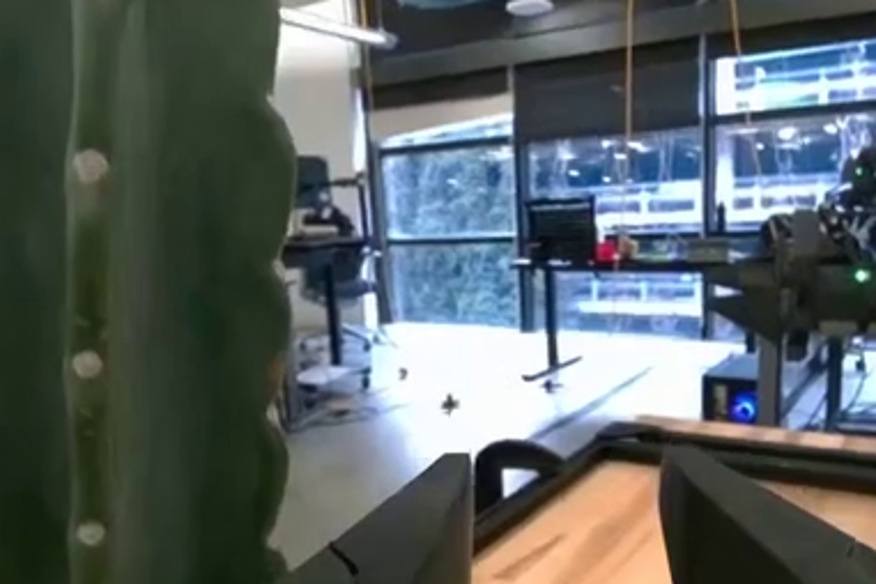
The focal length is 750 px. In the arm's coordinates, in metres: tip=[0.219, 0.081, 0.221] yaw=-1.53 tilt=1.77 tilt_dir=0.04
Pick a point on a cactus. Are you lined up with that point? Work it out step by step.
Cactus: at (86, 279)
Where the gripper would land if lowered vertically: below the picture
Error right in the picture ≈ -0.076 m
Error up in the picture ≈ 0.014 m
Picture right, in the arm's axes = (cos(yaw), sin(yaw)) = (cos(-1.53), sin(-1.53)) = (0.041, -0.999)
Picture up, in the arm's axes = (-sin(yaw), cos(yaw)) = (0.999, 0.041)
Move = error right · picture right + error up · picture up = -0.076 · (0.041, -0.999) + 0.014 · (0.999, 0.041) = (0.011, 0.076) m
New position = tip + move = (0.219, 0.081) + (0.011, 0.076) = (0.230, 0.157) m
Distance to move = √(0.011² + 0.076²) = 0.077 m
Lined up (within 0.02 m)? 0.077 ≥ 0.02, so no
